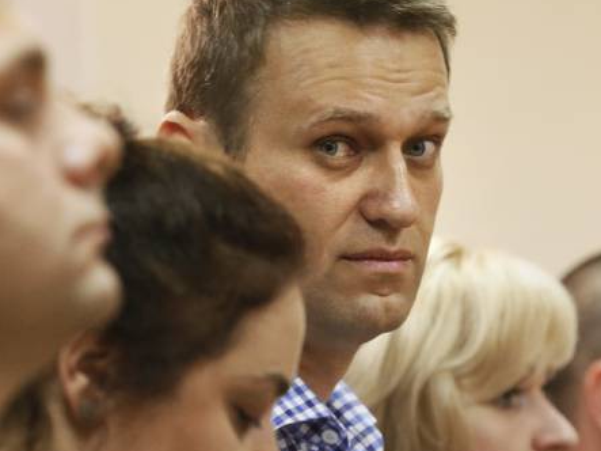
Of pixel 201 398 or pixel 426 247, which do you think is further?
pixel 426 247

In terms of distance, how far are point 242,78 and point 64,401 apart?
1447 millimetres

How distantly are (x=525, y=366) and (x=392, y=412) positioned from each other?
8.7 inches

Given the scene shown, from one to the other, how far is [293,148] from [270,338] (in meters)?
1.18

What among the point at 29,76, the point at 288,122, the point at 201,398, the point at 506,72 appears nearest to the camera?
the point at 29,76

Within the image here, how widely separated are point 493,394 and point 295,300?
2260 mm

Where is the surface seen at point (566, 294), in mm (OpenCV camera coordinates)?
(417, 107, 5520)

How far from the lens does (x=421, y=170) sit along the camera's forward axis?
4.35 metres

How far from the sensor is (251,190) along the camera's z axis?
310cm

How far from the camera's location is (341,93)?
14.0ft

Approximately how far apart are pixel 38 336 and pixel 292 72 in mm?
2165

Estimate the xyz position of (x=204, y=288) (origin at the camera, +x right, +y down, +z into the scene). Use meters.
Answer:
(-0.08, 0.05, 2.98)

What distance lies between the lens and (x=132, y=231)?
2946 mm

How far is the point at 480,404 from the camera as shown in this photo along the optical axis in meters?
5.43

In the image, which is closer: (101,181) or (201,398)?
(101,181)

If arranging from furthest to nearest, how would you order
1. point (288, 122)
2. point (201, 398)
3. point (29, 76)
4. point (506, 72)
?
point (506, 72)
point (288, 122)
point (201, 398)
point (29, 76)

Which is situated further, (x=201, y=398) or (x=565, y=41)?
(x=565, y=41)

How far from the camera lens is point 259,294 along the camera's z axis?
3.07 metres

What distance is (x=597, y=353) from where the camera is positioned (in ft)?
20.5

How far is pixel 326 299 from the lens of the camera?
4140mm

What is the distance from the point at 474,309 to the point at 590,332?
922mm

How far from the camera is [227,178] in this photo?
3.07m

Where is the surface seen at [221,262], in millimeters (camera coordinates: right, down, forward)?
(-67, 32, 2993)
